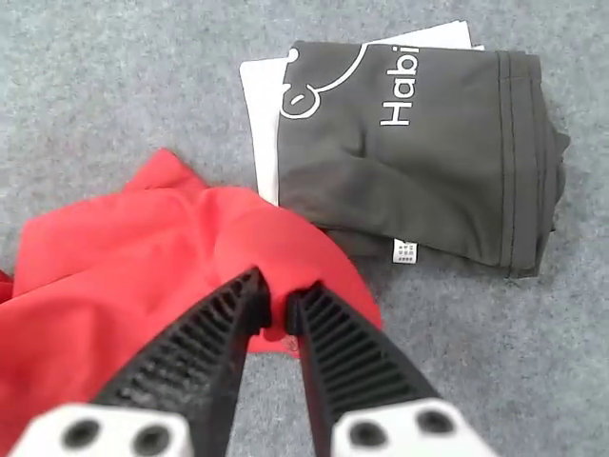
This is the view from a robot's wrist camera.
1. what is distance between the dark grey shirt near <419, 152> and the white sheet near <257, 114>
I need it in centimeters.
11.5 cm.
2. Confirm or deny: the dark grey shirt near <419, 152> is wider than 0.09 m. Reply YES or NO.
YES.
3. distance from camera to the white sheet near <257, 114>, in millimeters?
308 mm.
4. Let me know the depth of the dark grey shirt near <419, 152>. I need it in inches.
10.9 in.
